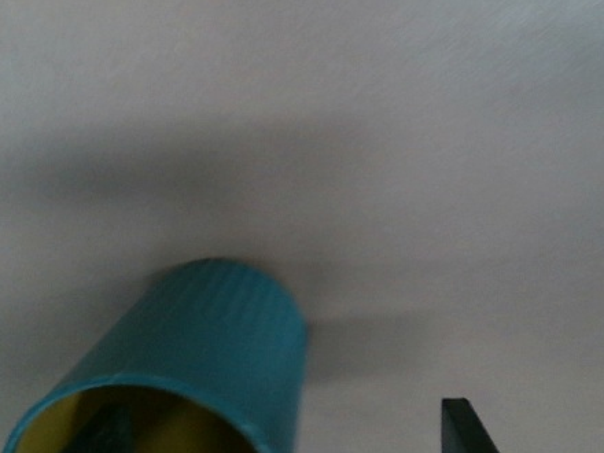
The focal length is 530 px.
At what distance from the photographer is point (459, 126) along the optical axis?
202mm

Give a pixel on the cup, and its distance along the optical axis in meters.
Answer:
(223,338), 0.164 meters

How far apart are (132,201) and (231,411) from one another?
0.384 ft

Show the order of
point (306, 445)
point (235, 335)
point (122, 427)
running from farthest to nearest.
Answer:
1. point (306, 445)
2. point (235, 335)
3. point (122, 427)

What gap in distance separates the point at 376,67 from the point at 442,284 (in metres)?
0.091

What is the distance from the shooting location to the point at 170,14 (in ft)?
0.663

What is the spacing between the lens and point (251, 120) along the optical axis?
20.9cm

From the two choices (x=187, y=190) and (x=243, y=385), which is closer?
(x=243, y=385)

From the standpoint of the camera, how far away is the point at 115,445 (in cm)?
14.1

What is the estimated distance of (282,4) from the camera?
197mm

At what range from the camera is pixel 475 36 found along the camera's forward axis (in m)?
0.193

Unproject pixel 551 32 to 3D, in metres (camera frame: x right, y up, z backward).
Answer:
(0.092, 0.072, -0.190)

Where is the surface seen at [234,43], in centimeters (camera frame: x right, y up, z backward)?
(-2.6, 7.0, -20.3)

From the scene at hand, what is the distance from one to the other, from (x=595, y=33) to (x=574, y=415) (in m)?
0.158

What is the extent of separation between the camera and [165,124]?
8.39 inches

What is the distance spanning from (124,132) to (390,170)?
108 mm

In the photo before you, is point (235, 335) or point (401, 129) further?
point (401, 129)

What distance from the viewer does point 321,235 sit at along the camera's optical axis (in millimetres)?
218
